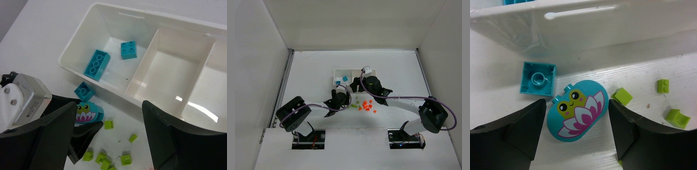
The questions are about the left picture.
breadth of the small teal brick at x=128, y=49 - 3 cm.
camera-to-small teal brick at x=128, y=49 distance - 29 cm.
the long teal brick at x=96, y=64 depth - 32 cm.
